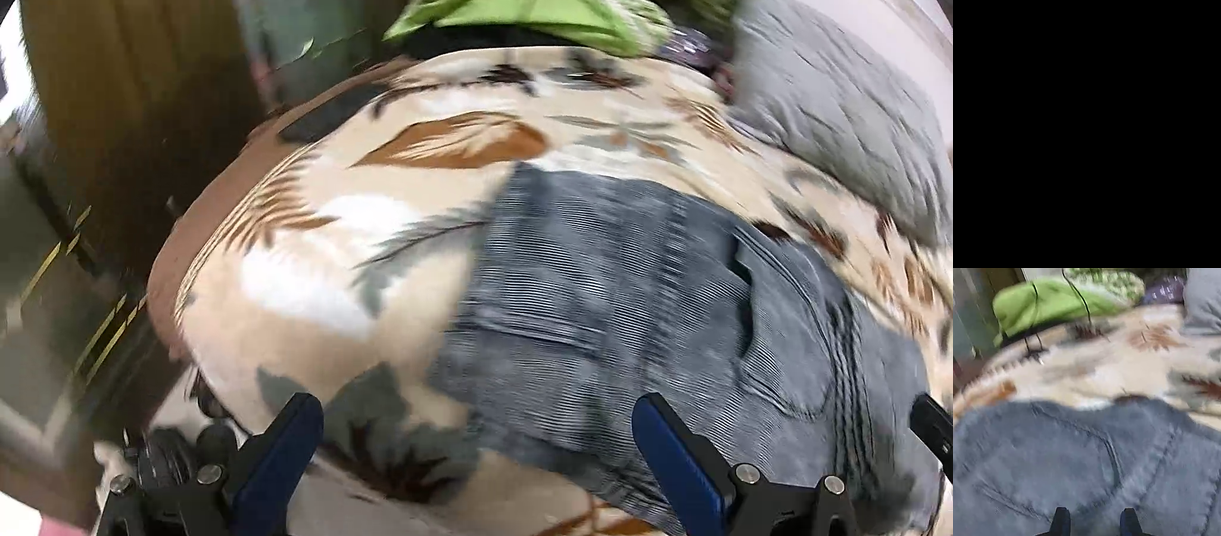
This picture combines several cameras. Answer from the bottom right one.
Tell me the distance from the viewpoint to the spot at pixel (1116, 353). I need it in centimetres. 46.9
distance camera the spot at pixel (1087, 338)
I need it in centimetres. 60.5
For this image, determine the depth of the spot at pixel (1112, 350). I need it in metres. 0.486
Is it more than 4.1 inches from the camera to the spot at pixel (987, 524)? yes
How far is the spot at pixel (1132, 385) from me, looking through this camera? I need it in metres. 0.354
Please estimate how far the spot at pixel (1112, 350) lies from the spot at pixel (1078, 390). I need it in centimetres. 16.4
